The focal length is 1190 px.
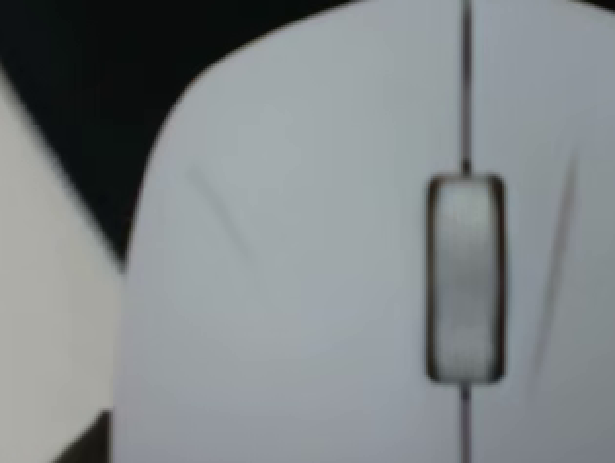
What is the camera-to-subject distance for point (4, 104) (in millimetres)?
213

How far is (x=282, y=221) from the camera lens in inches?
4.26

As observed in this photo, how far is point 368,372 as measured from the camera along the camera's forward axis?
10.6 centimetres

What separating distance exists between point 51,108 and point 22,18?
1.6 cm

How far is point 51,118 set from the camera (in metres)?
0.208

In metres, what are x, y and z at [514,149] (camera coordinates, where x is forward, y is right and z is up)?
(0.106, 0.019, 0.007)

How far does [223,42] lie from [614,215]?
0.366 ft

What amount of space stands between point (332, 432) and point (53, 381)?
0.128 m

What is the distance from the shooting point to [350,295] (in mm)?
107

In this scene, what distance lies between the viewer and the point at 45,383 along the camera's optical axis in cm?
22.5

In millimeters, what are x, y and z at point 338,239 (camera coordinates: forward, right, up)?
(107, 3, -1)

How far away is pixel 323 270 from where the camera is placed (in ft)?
0.352

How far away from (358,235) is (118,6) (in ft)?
0.363

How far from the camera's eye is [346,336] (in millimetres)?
106

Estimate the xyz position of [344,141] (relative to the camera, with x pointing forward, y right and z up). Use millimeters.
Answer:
(108, 3, 8)

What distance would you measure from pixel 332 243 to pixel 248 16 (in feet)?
0.337

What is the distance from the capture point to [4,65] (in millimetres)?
208
